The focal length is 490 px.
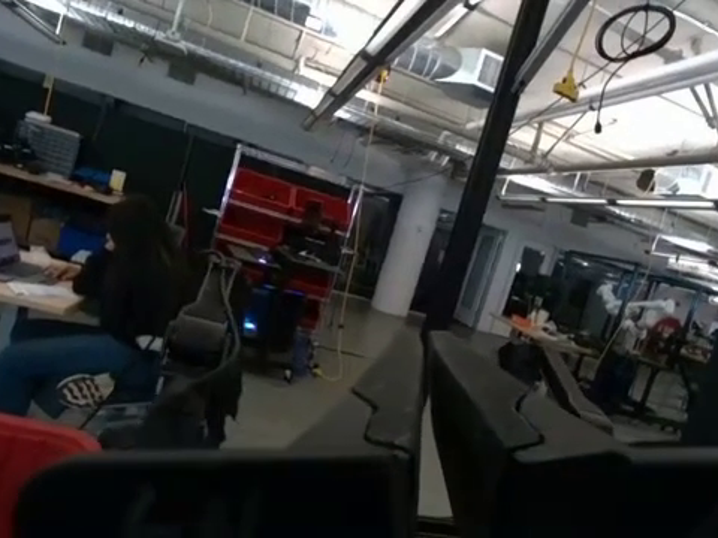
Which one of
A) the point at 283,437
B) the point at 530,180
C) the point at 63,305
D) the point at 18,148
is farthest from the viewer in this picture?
the point at 530,180

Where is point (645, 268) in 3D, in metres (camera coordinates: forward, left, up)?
(4.984, -3.041, 0.008)

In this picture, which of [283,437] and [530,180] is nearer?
[283,437]

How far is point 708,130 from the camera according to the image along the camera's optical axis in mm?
3674

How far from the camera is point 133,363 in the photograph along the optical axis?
1870 mm

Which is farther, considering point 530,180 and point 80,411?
point 530,180

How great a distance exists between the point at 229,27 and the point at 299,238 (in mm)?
1891

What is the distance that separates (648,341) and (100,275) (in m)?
5.005

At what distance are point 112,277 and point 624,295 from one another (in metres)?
4.833

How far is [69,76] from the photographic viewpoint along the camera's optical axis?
13.982ft

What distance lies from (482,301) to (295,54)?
9.845 ft

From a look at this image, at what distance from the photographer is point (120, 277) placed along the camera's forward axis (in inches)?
74.31

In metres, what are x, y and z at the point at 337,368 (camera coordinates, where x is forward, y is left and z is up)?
(4.405, 0.193, -0.904)

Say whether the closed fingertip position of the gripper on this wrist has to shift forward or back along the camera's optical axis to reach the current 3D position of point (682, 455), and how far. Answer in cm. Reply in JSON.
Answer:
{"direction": "back", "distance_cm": 7.5}

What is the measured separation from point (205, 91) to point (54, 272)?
9.979 ft

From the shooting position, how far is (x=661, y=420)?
4910 mm

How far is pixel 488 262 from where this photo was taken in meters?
5.065

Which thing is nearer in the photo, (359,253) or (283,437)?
(283,437)

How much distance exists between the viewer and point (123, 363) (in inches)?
73.42

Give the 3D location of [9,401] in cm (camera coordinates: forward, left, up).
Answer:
(182.9, 129.2, -49.1)

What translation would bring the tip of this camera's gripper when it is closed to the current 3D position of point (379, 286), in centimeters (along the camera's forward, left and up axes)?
(525.0, -21.2, -17.1)

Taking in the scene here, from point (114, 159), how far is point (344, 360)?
106.26 inches

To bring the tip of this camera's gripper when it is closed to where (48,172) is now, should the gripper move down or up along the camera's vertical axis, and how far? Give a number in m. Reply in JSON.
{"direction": "up", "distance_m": 0.776}

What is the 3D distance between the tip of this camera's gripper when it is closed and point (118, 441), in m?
0.647

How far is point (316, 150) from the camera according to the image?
4.906 meters

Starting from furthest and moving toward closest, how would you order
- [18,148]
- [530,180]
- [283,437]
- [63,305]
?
[530,180], [18,148], [283,437], [63,305]

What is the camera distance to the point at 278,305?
4.088m
